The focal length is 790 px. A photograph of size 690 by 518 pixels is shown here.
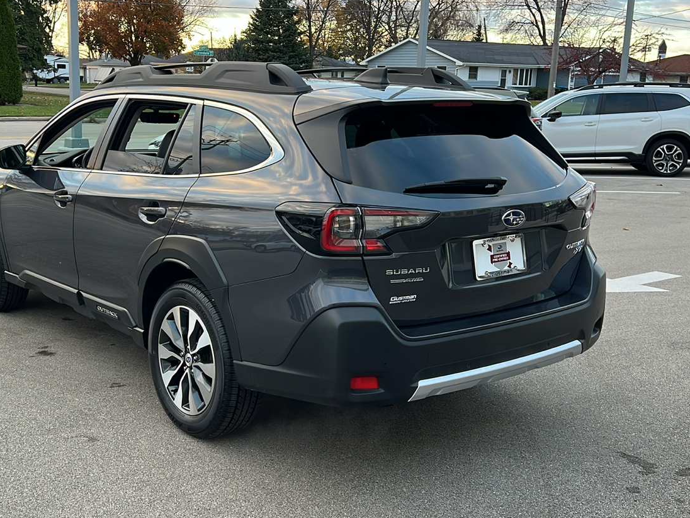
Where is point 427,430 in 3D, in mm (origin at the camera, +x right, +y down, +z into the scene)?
(417, 868, 4045)

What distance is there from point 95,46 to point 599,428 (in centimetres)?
6630

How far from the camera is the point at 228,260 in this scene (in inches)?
135

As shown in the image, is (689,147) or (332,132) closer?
(332,132)

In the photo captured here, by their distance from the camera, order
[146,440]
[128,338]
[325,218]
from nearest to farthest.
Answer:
[325,218], [146,440], [128,338]

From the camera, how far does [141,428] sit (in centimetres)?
392

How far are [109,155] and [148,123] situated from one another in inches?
11.6

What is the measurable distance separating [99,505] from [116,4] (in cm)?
6026

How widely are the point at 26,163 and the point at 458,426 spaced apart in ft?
10.6

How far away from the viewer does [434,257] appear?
3282 millimetres

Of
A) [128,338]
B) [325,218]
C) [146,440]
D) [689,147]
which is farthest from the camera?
[689,147]

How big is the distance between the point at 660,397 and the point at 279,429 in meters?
2.17

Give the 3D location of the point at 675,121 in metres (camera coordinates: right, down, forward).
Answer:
(6.71, -2.80, 16.57)

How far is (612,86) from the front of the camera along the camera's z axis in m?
17.0

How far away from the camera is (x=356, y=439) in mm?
3905

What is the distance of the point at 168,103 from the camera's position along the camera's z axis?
421cm

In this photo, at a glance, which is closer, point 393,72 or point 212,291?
point 212,291

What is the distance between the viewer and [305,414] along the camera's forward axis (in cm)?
419

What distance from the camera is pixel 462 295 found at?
341 centimetres

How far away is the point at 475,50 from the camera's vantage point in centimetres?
6462

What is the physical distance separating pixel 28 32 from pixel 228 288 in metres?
54.2

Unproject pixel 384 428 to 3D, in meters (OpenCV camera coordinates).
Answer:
(0.20, 0.86, 4.04)

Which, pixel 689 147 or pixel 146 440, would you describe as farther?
pixel 689 147
